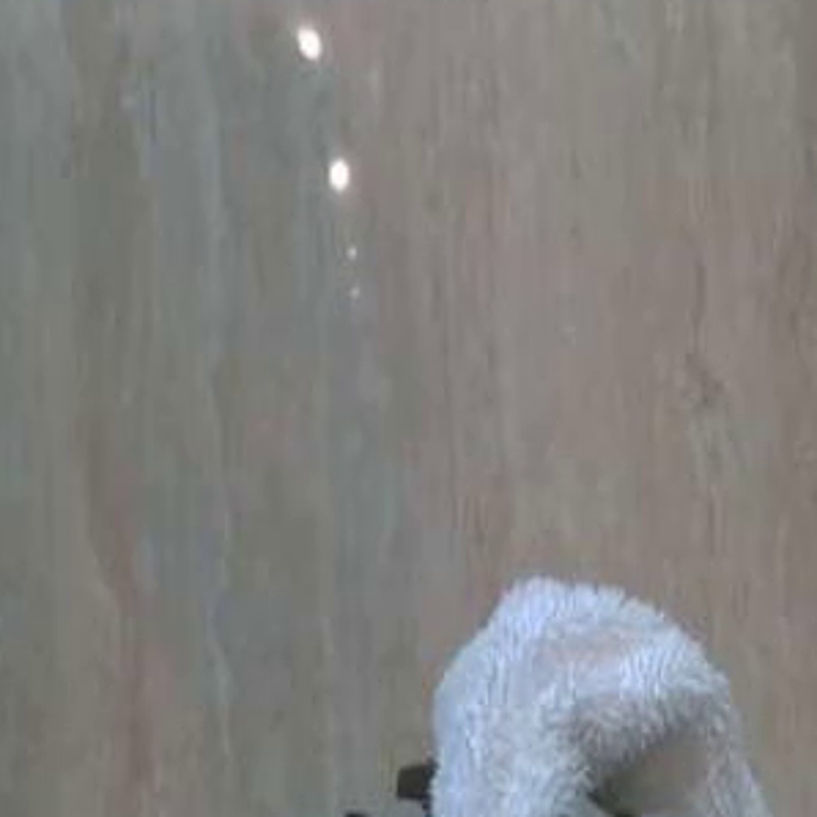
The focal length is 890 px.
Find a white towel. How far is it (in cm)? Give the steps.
Pixel: (560, 703)
Opposite edges: (437, 734), (741, 734)
Size in pixels = 741 - 437 = 304 px
True size ≈ 6.2 cm
Depth = focal length * true size / size in pixels = 890 * 6.2 / 304 = 18.2 cm
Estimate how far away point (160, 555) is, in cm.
37.6
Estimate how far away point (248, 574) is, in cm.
37.5
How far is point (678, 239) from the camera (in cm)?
38.0
